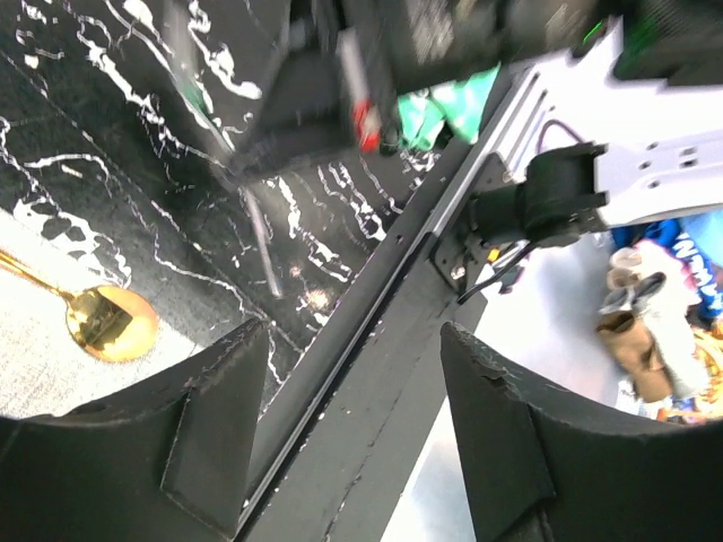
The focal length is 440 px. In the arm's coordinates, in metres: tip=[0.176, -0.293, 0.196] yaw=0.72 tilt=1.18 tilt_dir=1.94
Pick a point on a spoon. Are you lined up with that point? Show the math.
Spoon: pixel (111, 322)
Going straight down, the gripper lands at: (187, 341)
Error right in the picture ~ -0.047 m
Error up in the picture ~ 0.008 m
Picture right, in the arm's axes = (cos(yaw), sin(yaw)) = (cos(0.72), sin(0.72)) = (0.752, 0.659)
Picture up, in the arm's axes = (-sin(yaw), cos(yaw)) = (-0.659, 0.752)
Move = error right * picture right + error up * picture up = -0.047 * (0.752, 0.659) + 0.008 * (-0.659, 0.752) = (-0.041, -0.025) m
New position = tip + move = (0.176, -0.293) + (-0.041, -0.025) = (0.135, -0.318) m
Length of the move = sqrt((-0.041)**2 + (-0.025)**2) = 0.048 m
Lined up (within 0.02 m)? 0.048 >= 0.02, so no
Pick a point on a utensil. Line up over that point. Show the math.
Utensil: pixel (182, 61)
Going straight down, the gripper lands at: (187, 341)
Error right in the picture ~ -0.016 m
Error up in the picture ~ 0.196 m
Picture right, in the arm's axes = (cos(yaw), sin(yaw)) = (cos(0.72), sin(0.72)) = (0.752, 0.659)
Picture up, in the arm's axes = (-sin(yaw), cos(yaw)) = (-0.659, 0.752)
Move = error right * picture right + error up * picture up = -0.016 * (0.752, 0.659) + 0.196 * (-0.659, 0.752) = (-0.141, 0.137) m
New position = tip + move = (0.176, -0.293) + (-0.141, 0.137) = (0.035, -0.156) m
Length of the move = sqrt((-0.141)**2 + 0.137**2) = 0.197 m
Already lined up (within 0.02 m)? 0.197 >= 0.02, so no
